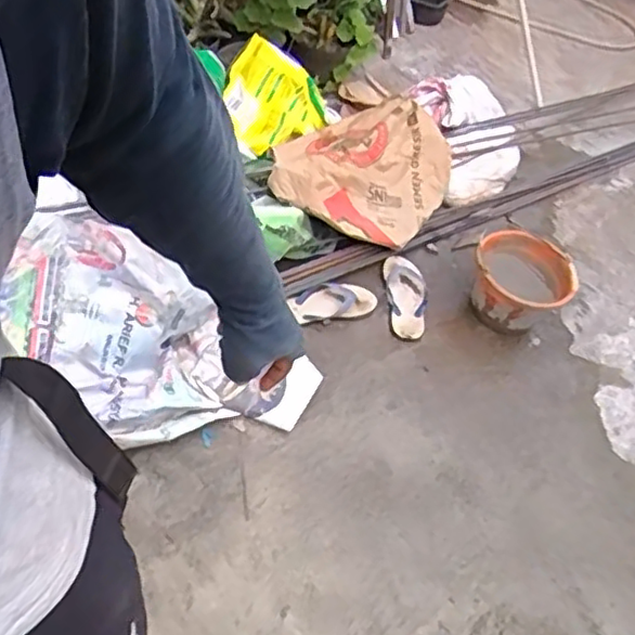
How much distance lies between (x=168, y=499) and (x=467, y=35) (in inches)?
86.96

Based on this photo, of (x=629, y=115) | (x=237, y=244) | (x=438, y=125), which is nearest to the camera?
(x=237, y=244)

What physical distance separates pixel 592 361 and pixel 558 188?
0.632m

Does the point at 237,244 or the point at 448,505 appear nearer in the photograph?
the point at 237,244

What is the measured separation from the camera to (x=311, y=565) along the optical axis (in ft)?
4.146

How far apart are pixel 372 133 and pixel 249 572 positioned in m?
1.135

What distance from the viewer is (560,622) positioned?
1.272 meters

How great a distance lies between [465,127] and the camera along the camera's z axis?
2.022 meters

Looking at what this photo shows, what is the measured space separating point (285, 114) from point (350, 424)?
2.883ft

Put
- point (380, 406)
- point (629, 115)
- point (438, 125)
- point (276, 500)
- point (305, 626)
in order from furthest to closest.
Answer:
point (629, 115)
point (438, 125)
point (380, 406)
point (276, 500)
point (305, 626)

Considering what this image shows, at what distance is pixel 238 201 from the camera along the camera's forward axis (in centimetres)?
47.7

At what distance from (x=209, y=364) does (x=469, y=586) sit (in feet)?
2.142

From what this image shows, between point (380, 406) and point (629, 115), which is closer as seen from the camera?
point (380, 406)

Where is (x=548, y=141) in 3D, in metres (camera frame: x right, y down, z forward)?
(0.727, -0.559, 2.203)

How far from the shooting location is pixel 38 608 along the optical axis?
51.9cm

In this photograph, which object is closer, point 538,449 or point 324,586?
point 324,586

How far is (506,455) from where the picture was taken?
149.4 centimetres

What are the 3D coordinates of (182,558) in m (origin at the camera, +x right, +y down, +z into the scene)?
(-0.244, 0.432, 1.229)

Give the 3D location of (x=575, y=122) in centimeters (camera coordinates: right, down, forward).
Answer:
(83.4, -63.3, 226.5)

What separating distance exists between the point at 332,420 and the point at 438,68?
4.698 ft

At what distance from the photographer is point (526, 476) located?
1460 millimetres

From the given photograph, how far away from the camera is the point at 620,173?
2202mm

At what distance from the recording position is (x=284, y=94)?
1872mm
